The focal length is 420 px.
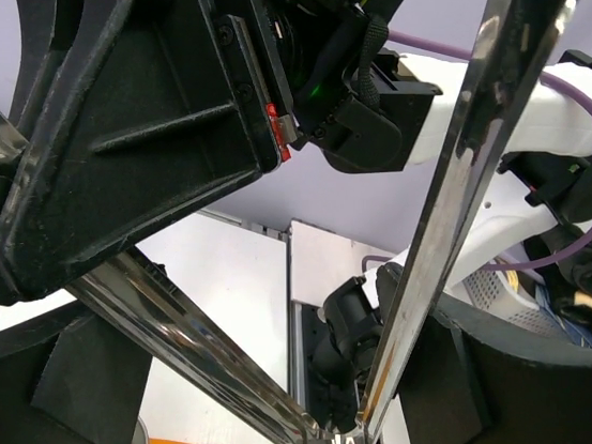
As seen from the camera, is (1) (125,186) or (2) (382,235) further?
(2) (382,235)

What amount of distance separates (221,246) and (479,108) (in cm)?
59.9

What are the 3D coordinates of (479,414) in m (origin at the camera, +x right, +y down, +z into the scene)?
(0.032, 0.034, 0.073)

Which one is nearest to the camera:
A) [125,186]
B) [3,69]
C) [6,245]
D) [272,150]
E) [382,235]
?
[6,245]

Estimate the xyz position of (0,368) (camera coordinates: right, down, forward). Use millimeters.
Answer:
(-47, 23, 65)

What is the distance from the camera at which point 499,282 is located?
2.396 ft

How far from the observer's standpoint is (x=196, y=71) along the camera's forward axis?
4.79 inches

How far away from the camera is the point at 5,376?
0.066m

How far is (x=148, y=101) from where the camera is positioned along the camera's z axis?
0.109 m

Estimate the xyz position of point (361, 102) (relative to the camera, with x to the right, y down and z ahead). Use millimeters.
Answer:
(34, -63, 221)

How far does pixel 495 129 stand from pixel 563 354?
3.6 centimetres

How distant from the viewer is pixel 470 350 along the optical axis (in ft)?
0.252

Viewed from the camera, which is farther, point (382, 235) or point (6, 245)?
point (382, 235)

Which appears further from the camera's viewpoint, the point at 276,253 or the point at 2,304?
the point at 276,253

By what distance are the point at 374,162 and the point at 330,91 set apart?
0.049 m

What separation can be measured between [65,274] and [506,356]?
0.083 metres

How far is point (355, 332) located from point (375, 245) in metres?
0.387

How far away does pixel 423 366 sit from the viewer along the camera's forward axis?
0.338 feet

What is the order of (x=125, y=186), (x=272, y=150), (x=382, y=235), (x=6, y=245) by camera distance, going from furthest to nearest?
(x=382, y=235) > (x=272, y=150) > (x=125, y=186) > (x=6, y=245)

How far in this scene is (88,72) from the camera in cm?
9.5

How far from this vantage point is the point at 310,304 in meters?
0.625

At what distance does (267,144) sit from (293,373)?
0.449m

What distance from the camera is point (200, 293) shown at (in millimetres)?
560
